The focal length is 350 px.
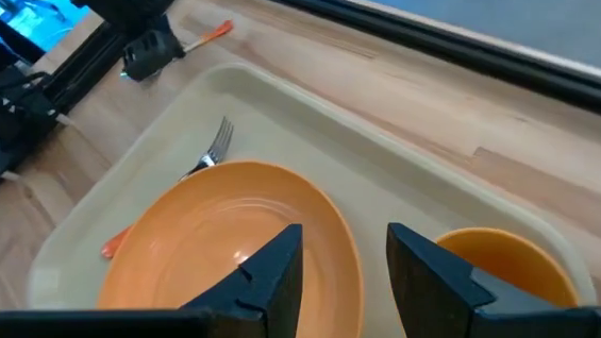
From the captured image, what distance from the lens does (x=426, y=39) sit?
1.166 ft

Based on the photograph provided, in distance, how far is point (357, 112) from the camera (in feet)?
1.190

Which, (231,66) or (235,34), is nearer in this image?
(231,66)

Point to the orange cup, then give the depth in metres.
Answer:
[502,265], 0.181 metres

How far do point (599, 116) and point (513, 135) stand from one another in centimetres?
6.7

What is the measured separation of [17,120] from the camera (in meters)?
0.499

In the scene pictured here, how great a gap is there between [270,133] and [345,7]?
0.182 metres

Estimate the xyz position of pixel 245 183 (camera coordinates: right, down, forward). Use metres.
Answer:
(-0.054, 0.014, 0.343)

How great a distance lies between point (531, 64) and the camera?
0.305 meters

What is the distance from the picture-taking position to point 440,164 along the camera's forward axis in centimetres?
30.7

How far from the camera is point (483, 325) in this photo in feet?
0.178

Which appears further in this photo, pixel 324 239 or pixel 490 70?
pixel 490 70

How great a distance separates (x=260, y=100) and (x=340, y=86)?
9.6cm

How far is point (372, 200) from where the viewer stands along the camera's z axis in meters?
0.313

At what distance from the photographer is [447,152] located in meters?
0.310

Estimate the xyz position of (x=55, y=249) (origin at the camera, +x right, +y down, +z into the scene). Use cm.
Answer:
(-27.8, 9.2, 40.0)

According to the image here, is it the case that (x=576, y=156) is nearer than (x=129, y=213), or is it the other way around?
(x=576, y=156)

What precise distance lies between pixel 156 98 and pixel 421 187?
1.227 ft
